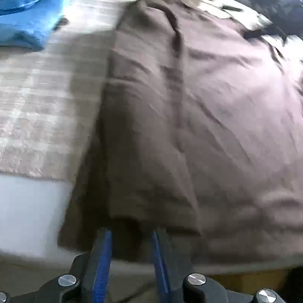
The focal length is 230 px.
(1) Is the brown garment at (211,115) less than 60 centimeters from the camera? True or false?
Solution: True.
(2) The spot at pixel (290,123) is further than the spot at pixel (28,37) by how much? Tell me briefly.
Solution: The gap is 6.1 centimeters.
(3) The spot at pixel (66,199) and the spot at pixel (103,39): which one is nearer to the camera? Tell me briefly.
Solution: The spot at pixel (66,199) is closest.
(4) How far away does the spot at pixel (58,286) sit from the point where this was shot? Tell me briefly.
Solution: Depth: 6.5 centimeters.
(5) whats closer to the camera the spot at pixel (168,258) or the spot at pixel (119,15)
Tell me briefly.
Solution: Closer: the spot at pixel (168,258)
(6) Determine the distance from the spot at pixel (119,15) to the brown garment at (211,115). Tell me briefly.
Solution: It's about 29.0 centimeters.
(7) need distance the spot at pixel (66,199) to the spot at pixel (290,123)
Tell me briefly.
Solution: ~34.9 centimeters
